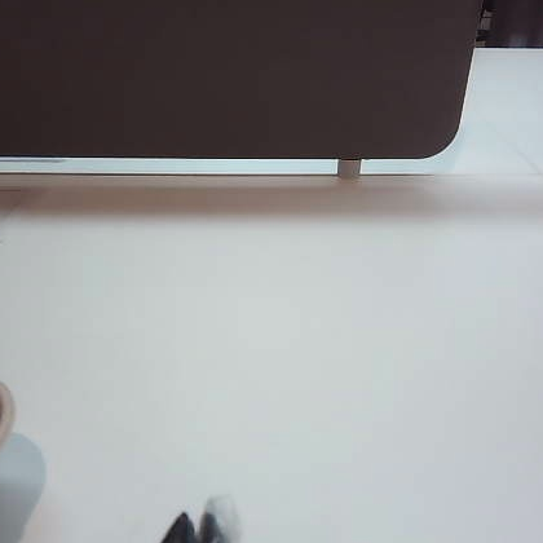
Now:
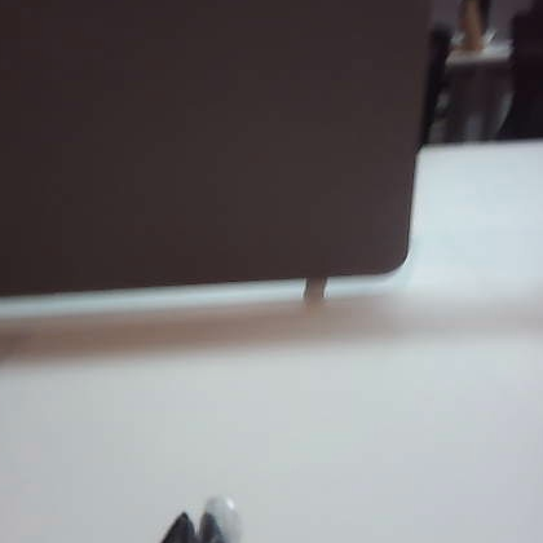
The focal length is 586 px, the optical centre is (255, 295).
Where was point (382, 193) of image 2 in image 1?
[438, 50]
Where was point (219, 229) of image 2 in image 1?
[250, 82]
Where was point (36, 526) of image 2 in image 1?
[37, 362]
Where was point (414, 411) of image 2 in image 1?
[456, 284]
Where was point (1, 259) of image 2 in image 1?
[9, 101]
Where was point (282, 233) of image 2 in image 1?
[321, 92]
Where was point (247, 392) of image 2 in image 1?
[271, 255]
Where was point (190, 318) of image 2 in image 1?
[212, 185]
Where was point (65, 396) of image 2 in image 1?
[73, 246]
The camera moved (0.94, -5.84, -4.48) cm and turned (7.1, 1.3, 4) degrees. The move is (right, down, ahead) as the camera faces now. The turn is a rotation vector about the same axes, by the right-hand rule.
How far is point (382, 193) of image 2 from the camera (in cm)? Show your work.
Match in image 1: (438, 50)
Lens distortion: small
Without the rotation = (438, 50) rotated by (-7.1, -1.3, -4) degrees = (402, 122)
Shift in y = 122 - 193 = -71 px
Pixels from centre = 122 - 295 = -173 px
Depth = (focal length · move down - pixels from centre · move ahead) / shift = (586 · (-5.84) - (-173) · (-4.48)) / (-71) = (-3422.24 - 775.04) / (-71) = -4197.28 / (-71) = 59.1 cm
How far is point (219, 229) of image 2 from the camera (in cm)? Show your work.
Match in image 1: (250, 82)
Lens distortion: small
Without the rotation = (250, 82) rotated by (-7.1, -1.3, -4) degrees = (225, 162)
Shift in y = 162 - 229 = -67 px
Pixels from centre = 162 - 295 = -133 px
Depth = (focal length · move down - pixels from centre · move ahead) / shift = (586 · (-5.84) - (-133) · (-4.48)) / (-67) = (-3422.24 - 595.84) / (-67) = -4018.08 / (-67) = 60.0 cm
